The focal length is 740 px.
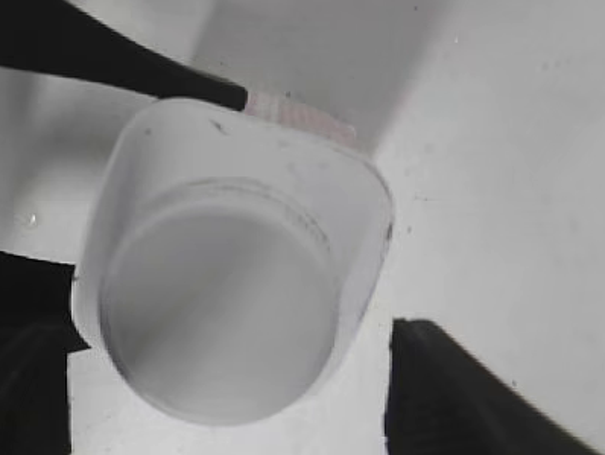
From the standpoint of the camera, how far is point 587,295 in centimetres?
24.9

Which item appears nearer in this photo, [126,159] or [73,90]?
[126,159]

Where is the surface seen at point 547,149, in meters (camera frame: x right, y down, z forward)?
(0.074, -0.024, 0.236)

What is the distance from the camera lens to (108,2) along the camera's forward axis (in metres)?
0.224

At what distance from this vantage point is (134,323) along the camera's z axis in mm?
118

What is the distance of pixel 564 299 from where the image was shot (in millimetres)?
249

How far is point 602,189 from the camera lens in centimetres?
23.9

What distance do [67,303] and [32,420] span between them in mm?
69

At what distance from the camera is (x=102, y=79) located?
0.147 meters

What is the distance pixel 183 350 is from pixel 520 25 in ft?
0.512

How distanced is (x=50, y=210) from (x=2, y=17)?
120 mm

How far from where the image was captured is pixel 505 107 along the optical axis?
232mm

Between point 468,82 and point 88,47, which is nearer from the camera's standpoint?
point 88,47

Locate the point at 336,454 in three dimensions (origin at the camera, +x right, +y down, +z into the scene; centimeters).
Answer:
(1.2, 8.0, 26.6)

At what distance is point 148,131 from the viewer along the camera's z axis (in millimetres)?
140

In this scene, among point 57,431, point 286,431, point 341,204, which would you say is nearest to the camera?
point 57,431

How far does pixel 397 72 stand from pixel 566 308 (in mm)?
94

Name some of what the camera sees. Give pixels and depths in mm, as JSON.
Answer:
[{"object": "cap", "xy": [216, 311], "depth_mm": 118}]
